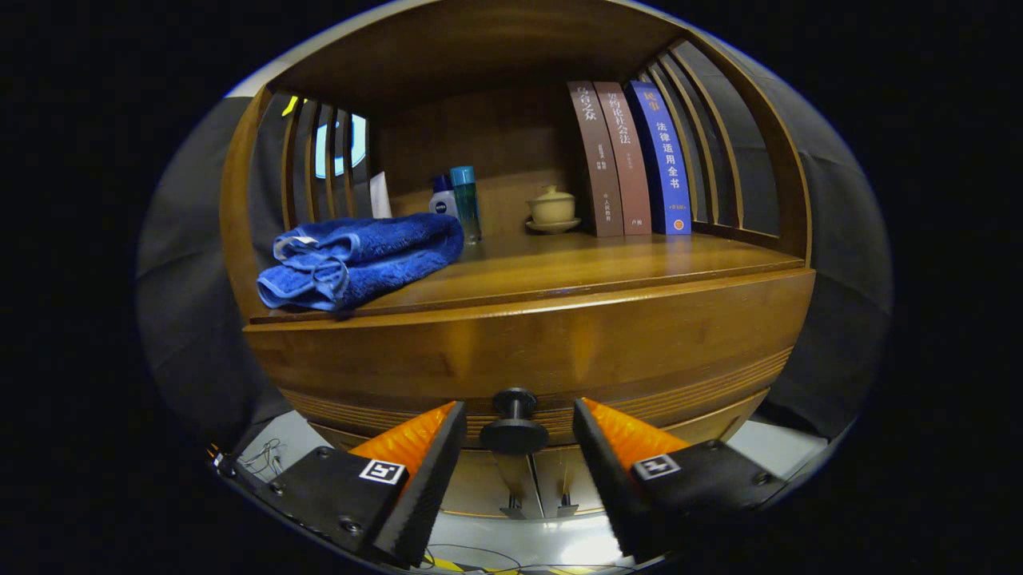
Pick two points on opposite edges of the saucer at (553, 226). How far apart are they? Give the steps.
Real size ~ 7.0 cm
Edges: (529, 227), (576, 224)
Size in the image = sqrt((576 - 529)**2 + (227 - 224)**2) = 47 px
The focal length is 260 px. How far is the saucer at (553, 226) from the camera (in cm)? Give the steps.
Depth = focal length * real size / size in the image = 260 * 7.0 / 47 = 38.7 cm
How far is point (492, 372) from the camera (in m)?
0.138
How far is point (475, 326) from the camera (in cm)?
12.9
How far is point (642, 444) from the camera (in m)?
0.084
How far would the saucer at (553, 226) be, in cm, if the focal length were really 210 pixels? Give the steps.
Depth = focal length * real size / size in the image = 210 * 7.0 / 47 = 31.3 cm
